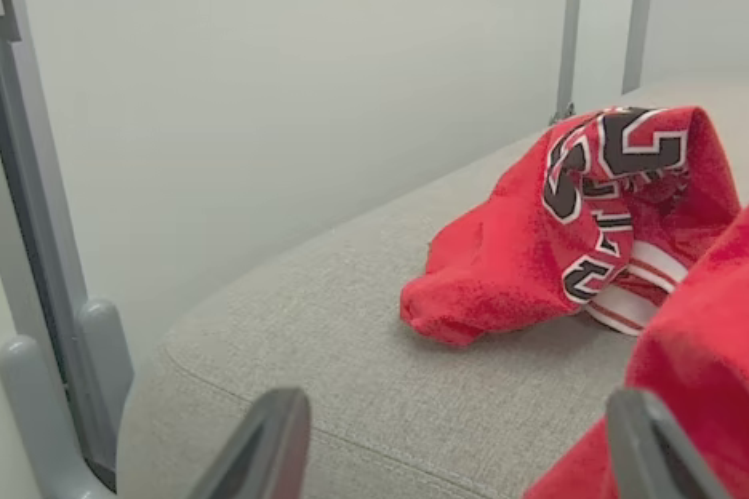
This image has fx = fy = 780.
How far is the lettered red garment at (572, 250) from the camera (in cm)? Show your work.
True span ≈ 14.3 cm
Endpoints: (485, 333), (709, 122)
Span in pixels = √((709 - 485)² + (333 - 122)²) = 308 px
Depth = focal length × true span / span in pixels = 780 × 14.3 / 308 = 36.2 cm
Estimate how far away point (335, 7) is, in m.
0.873
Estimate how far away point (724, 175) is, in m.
0.364
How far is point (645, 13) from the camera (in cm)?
138.2
